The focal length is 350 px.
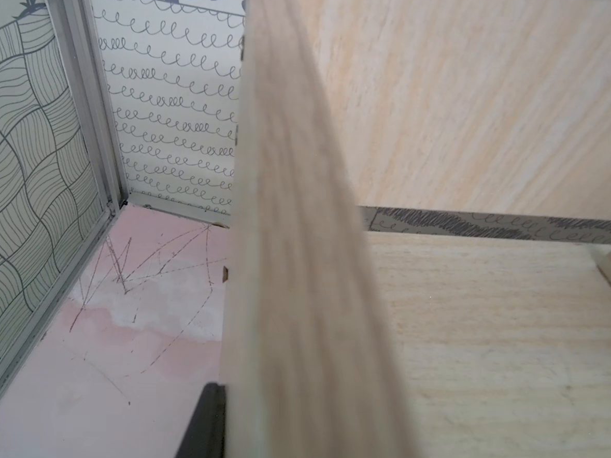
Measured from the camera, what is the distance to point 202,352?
0.376 metres

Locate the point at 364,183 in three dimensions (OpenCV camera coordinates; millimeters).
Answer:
(25, -20, 161)

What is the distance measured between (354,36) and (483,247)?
146 millimetres

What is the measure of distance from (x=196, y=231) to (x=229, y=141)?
0.129m

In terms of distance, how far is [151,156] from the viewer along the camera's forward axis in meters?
0.468

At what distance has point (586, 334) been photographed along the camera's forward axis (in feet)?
0.624

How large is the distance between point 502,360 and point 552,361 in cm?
2.3

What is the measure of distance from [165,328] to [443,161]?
0.342 m

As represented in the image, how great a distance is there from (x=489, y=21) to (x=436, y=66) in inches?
0.70

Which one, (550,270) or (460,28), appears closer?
(460,28)

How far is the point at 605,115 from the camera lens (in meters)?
0.143

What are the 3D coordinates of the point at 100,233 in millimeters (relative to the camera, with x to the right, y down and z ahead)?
(-306, 7, 478)

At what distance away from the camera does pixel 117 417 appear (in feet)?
1.058

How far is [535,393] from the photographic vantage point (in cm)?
16.7

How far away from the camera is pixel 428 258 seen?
7.97 inches

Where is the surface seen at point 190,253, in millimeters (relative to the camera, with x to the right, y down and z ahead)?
(-155, 30, 450)

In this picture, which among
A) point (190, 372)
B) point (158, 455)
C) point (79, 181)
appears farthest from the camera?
point (79, 181)

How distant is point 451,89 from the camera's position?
0.131 m

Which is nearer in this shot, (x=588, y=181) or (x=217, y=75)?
(x=588, y=181)

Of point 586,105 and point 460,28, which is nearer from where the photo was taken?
point 460,28

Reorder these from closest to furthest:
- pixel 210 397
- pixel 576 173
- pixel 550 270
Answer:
pixel 210 397
pixel 576 173
pixel 550 270

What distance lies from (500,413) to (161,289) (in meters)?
0.357

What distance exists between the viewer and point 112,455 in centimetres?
30.5
